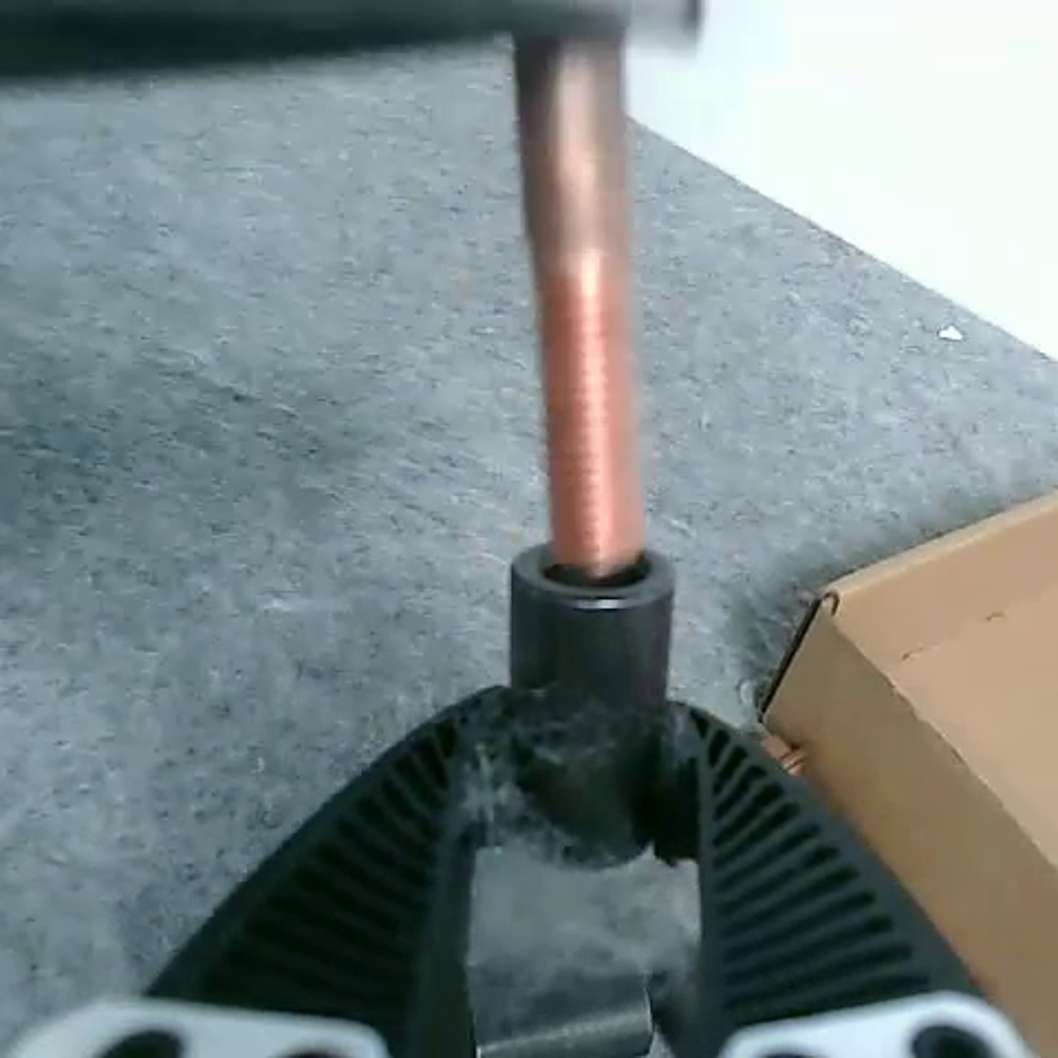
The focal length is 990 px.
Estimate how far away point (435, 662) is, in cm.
25.3
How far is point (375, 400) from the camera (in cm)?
32.2
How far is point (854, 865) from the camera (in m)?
0.094
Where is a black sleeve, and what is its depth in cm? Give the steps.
Location: (591, 629)
Opposite edges: (509, 620), (670, 630)
Span in the image = sqrt((670 - 509)^2 + (630 - 620)^2) = 161 px
True span ≈ 1.7 cm
Depth = focal length * true span / span in the image = 990 * 1.7 / 161 = 10.5 cm
